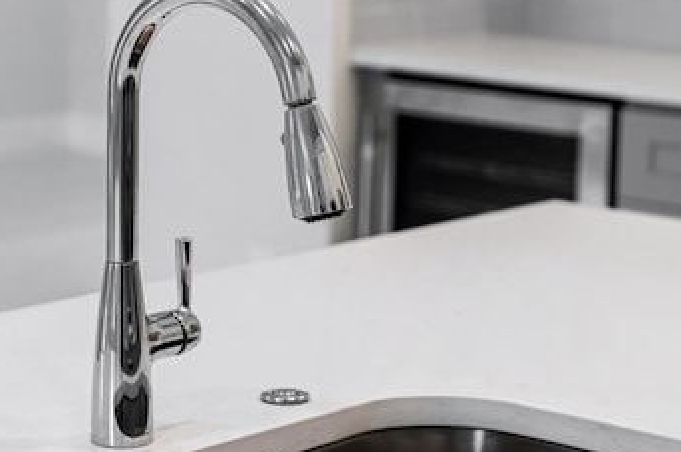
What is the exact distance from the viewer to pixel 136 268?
5.39 feet

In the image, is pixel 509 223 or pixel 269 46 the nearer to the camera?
pixel 269 46

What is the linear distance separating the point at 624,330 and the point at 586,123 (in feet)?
6.11

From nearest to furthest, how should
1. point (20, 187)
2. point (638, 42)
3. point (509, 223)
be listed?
point (509, 223) < point (20, 187) < point (638, 42)

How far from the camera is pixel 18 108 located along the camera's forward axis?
3.81 meters

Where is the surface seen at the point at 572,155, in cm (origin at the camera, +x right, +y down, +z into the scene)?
(47, -14, 397)

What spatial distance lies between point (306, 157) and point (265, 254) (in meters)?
2.89

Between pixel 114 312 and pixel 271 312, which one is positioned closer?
pixel 114 312

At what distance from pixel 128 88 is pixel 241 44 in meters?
2.73

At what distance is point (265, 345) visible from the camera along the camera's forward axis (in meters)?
1.99

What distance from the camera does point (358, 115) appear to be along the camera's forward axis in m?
4.31

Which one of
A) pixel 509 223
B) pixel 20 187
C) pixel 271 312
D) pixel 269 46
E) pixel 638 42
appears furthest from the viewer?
pixel 638 42

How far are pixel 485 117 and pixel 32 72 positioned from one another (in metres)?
0.94

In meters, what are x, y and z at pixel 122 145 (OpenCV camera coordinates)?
(-0.18, -0.07, 1.62)

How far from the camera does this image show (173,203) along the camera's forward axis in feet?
14.3

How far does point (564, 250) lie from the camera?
2.44 m

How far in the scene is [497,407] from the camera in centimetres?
182

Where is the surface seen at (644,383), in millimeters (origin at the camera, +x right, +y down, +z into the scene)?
(289, 150, 1878)

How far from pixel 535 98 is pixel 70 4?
953 millimetres

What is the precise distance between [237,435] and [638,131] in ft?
7.43

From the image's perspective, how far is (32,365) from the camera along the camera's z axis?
1.89 m

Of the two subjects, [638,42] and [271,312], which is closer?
[271,312]

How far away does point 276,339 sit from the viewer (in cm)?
201
